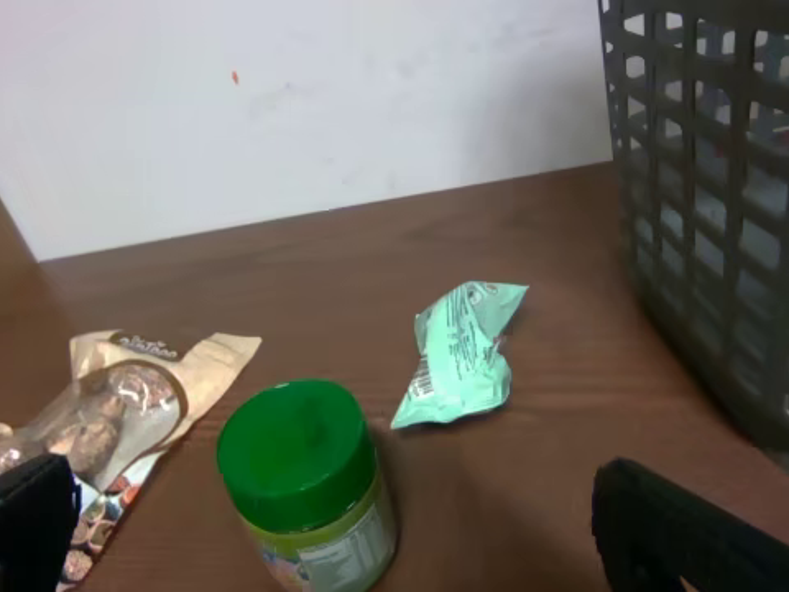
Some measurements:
> Suppose the green-lidded jar is pushed on its right side, camera view. Does it slide toward the mint packet at (462, 379)?
no
> Which way should I push the mint packet at (462, 379) to get it farther from the green-lidded jar: left or right, from the camera's view?
right
